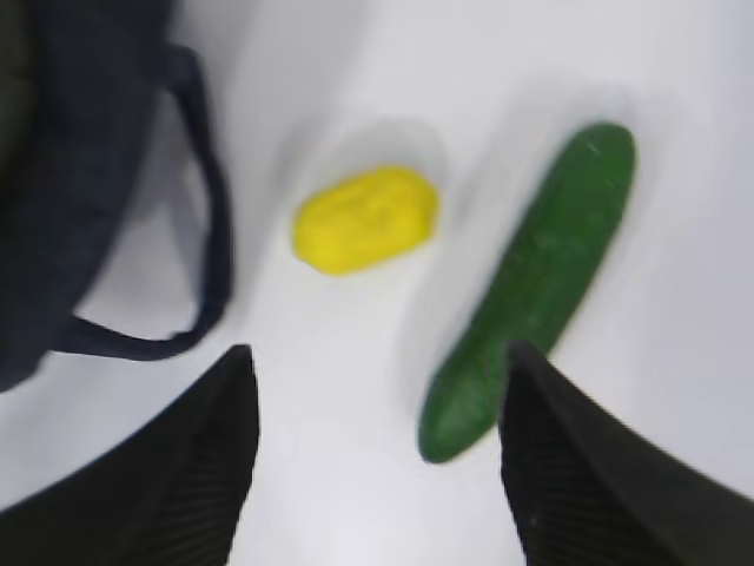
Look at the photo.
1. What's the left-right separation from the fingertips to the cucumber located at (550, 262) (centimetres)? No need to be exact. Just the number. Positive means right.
8
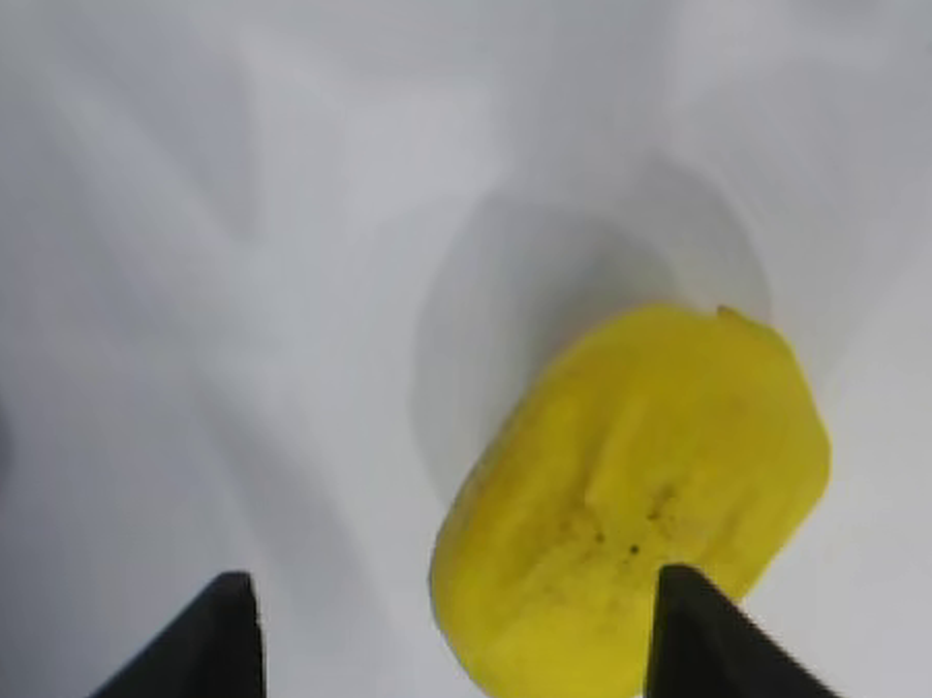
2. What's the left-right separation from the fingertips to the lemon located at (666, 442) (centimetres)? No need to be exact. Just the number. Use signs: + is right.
3
